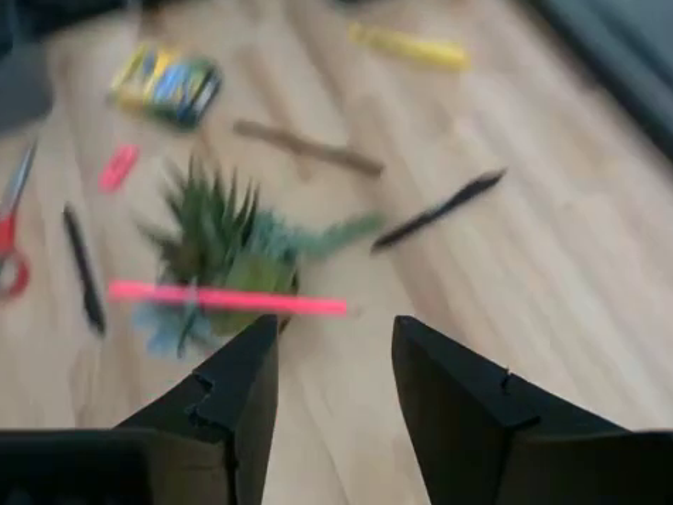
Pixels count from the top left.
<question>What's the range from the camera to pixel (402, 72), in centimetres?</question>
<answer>50.6 centimetres</answer>
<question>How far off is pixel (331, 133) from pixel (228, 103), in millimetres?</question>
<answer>121 millimetres</answer>
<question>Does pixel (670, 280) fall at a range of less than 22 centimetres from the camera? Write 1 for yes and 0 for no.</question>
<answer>0</answer>
